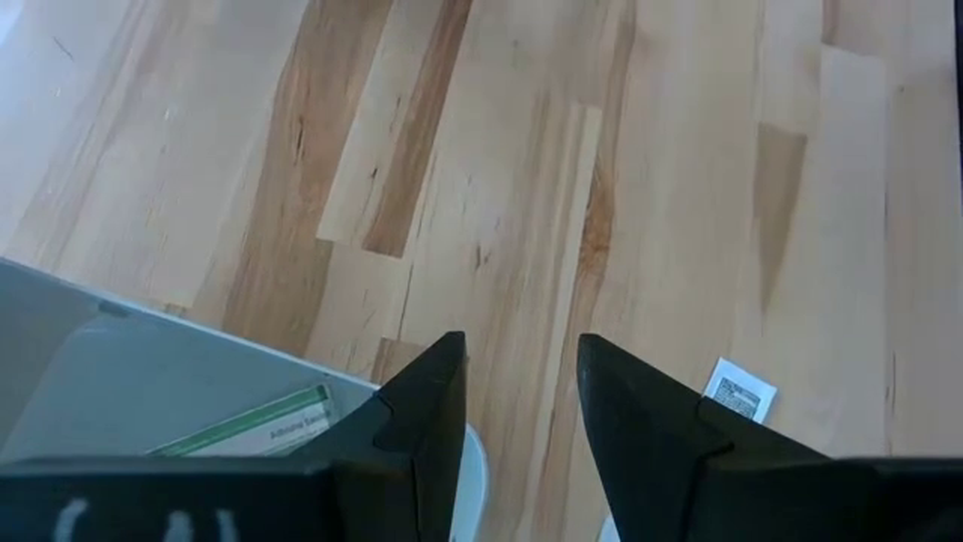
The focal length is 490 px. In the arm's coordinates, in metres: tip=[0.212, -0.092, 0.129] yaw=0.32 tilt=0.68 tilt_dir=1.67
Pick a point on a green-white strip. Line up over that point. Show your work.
Green-white strip: at (258, 426)
Where the gripper would land: (461, 397)
Gap right in the picture ~ -0.090 m
Gap up in the picture ~ -0.013 m
Picture right, in the arm's axes = (cos(yaw), sin(yaw)) = (cos(0.32), sin(0.32)) = (0.949, 0.315)
Picture up, in the arm's axes = (-sin(yaw), cos(yaw)) = (-0.315, 0.949)
Move = gap right * picture right + gap up * picture up = -0.090 * (0.949, 0.315) + (-0.013) * (-0.315, 0.949) = (-0.081, -0.041) m
Target = tip + move = (0.212, -0.092) + (-0.081, -0.041) = (0.131, -0.133) m
Length of the move = sqrt((-0.081)**2 + (-0.041)**2) = 0.091 m
Lined up before the move (within 0.02 m)? 0.091 >= 0.02, so no
